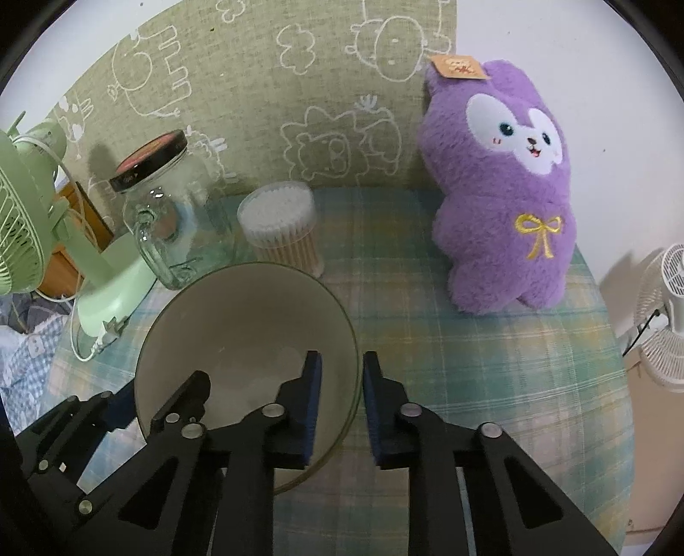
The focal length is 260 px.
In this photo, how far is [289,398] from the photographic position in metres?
0.09

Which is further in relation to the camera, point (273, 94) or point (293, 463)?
point (273, 94)

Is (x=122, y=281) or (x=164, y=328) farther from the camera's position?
(x=122, y=281)

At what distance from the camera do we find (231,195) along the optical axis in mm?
300

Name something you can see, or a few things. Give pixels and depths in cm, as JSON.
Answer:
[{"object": "plaid-covered desk", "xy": [492, 364], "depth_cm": 16.3}, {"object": "beige bowl", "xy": [240, 325], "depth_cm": 16.1}]

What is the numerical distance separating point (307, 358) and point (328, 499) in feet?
0.33

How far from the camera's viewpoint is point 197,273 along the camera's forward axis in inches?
8.26

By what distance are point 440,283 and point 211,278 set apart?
0.17m

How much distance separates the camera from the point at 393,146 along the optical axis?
9.37 inches

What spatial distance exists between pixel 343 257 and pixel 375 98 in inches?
6.22

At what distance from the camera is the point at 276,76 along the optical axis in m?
0.18

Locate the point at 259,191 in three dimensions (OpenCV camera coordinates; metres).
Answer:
(-0.062, -0.077, 0.185)

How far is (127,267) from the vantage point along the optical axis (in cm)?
24.1

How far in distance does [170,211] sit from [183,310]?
7.5 cm

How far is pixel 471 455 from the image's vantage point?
61 mm

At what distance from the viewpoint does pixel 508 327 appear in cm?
17.7

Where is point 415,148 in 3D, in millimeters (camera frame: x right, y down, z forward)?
(78, -149, 236)

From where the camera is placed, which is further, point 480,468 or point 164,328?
point 164,328
